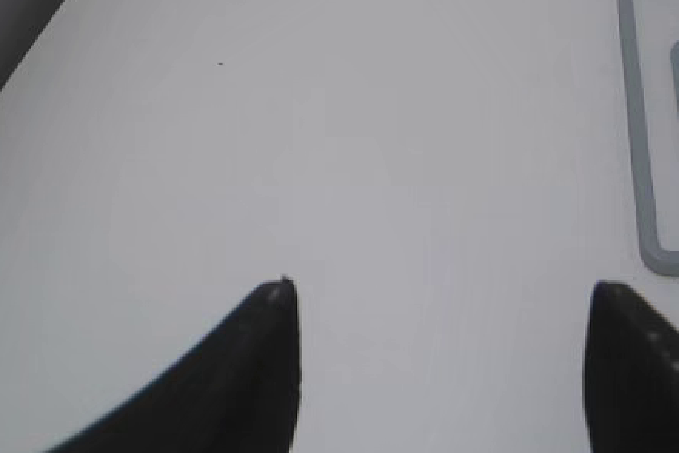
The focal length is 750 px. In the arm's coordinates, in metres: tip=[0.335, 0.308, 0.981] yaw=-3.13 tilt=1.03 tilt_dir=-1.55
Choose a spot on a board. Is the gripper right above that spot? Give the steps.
Board: pixel (647, 131)
Going straight down, the gripper lands: below the picture
Gap right in the picture ≈ 0.122 m
Gap up in the picture ≈ 0.227 m
Picture right, in the arm's axes = (cos(yaw), sin(yaw)) = (cos(-3.13), sin(-3.13)) = (-1.000, -0.012)
Picture up, in the arm's axes = (-sin(yaw), cos(yaw)) = (0.012, -1.000)
Move = gap right * picture right + gap up * picture up = 0.122 * (-1.000, -0.012) + 0.227 * (0.012, -1.000) = (-0.119, -0.228) m
Target = tip + move = (0.335, 0.308) + (-0.119, -0.228) = (0.216, 0.080) m
Distance to move = sqrt((-0.119)^2 + (-0.228)^2) = 0.257 m
Lined up (within 0.02 m)? 0.257 >= 0.02, so no
